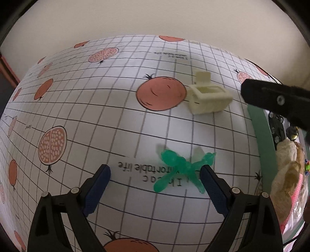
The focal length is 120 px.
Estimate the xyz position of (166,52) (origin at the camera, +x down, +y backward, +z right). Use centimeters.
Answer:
(-16.4, -20.1, 2.4)

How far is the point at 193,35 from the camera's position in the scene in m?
0.225

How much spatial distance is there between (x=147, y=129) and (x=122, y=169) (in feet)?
0.168

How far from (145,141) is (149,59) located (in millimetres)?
157

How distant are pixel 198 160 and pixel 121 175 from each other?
8.2 cm

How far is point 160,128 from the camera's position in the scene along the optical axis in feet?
0.442

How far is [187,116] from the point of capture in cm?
14.1

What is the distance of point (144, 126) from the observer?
0.136m

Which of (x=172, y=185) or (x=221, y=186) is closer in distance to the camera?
(x=221, y=186)

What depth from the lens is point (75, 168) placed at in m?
0.115

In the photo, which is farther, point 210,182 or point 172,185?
point 172,185

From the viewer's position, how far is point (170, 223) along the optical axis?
94mm

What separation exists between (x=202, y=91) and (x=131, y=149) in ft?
0.350

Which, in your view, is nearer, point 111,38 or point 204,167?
point 204,167

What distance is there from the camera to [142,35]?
0.238 metres

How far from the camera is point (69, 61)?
213mm

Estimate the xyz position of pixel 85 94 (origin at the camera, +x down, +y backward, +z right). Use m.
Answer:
(-0.060, -0.158, -0.108)
